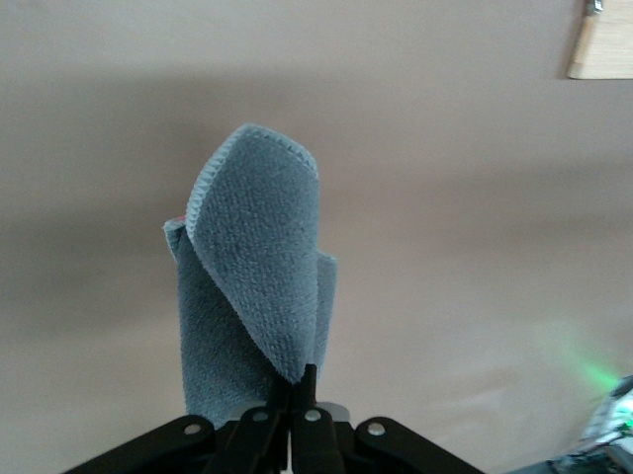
**How far does the camera sit from the spot at (171, 22)? [inches] Number only.**
11.9

**Which of these two is further from the camera: the spot at (321, 441), the cloth at (252, 287)?**
cloth at (252, 287)

**Range to the spot at (298, 268)? [inches] Number only.**
5.9

**How far apart are the cloth at (252, 287) and the spot at (218, 144) in real space, point to point? [inches] Number only.**
9.8

**If I drew a straight line from the spot at (171, 22) to the spot at (321, 441), how long would it be? [inches] Number only.**
12.8

**Tell me the distance from the viewpoint to the spot at (218, 144). [inches] Number only.**
14.0

